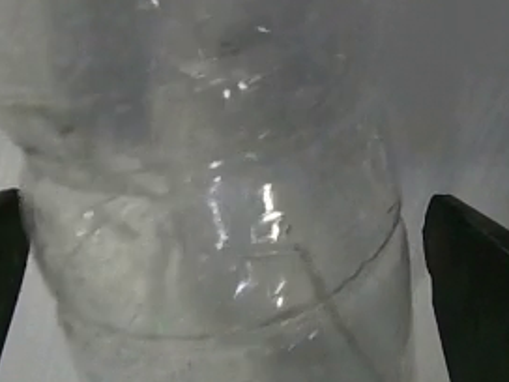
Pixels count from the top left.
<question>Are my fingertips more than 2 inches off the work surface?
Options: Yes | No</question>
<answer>No</answer>
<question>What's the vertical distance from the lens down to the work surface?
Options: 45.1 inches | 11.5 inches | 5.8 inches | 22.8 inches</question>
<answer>5.8 inches</answer>
